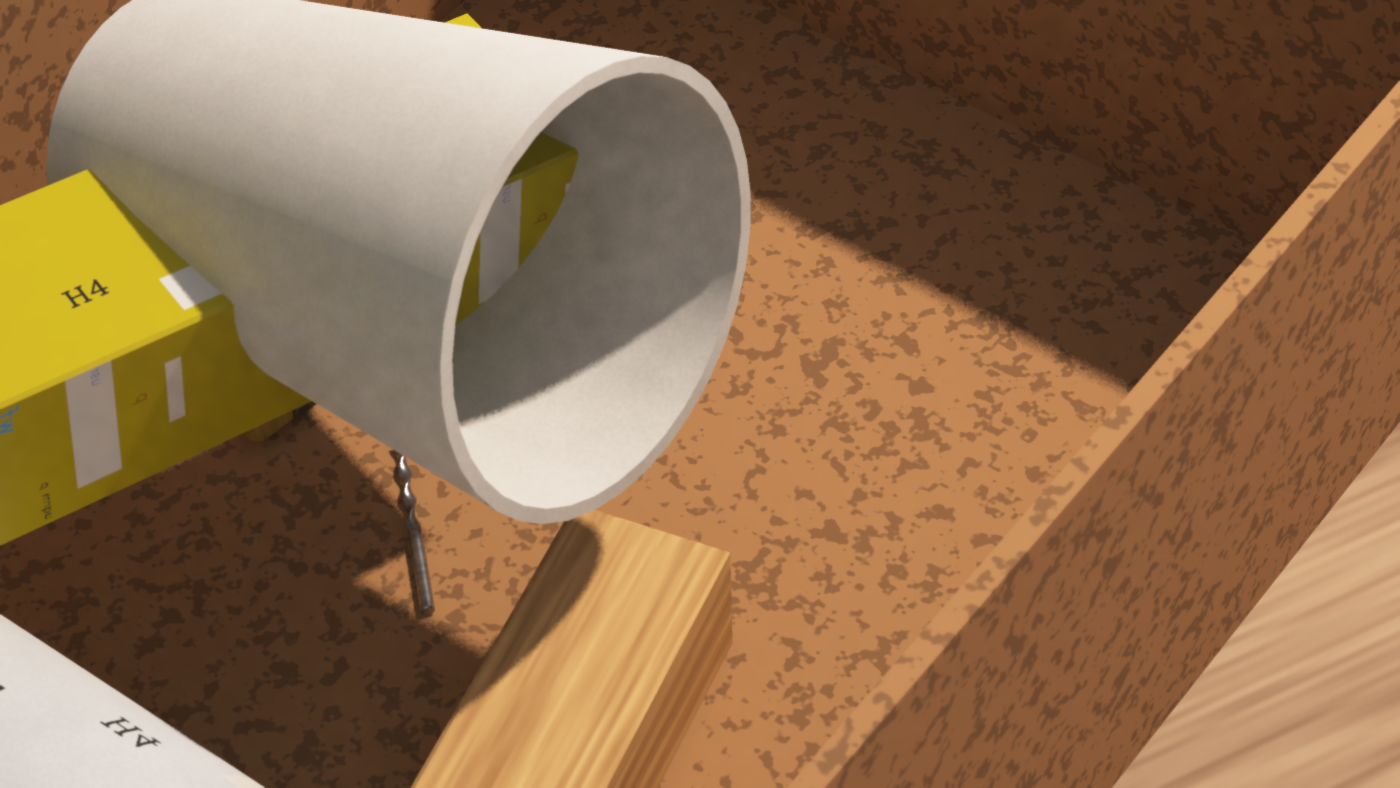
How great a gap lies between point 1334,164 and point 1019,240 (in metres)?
0.158

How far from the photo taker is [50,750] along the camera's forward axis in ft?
1.805

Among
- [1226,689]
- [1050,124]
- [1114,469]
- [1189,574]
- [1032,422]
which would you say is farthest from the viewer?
[1050,124]

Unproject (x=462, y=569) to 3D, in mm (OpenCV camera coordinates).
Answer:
(-50, 37, 669)

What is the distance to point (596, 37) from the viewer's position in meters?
0.779

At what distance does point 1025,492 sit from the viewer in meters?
0.680

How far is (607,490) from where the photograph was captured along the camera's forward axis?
0.590 meters

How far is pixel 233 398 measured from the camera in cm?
59.6

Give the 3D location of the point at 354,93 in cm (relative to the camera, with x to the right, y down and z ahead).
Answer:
(-6.2, -5.4, 56.3)

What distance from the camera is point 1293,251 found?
1.865 feet

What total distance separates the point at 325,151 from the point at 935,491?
181mm

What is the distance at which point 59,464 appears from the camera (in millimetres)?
578

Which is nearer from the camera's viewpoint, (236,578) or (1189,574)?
(1189,574)

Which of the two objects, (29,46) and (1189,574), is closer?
(1189,574)

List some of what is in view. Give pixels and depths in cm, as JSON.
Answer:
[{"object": "cup", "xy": [389, 205], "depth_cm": 54.5}]

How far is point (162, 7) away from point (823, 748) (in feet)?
0.694

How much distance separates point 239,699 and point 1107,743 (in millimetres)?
177

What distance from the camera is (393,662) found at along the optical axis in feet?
2.144
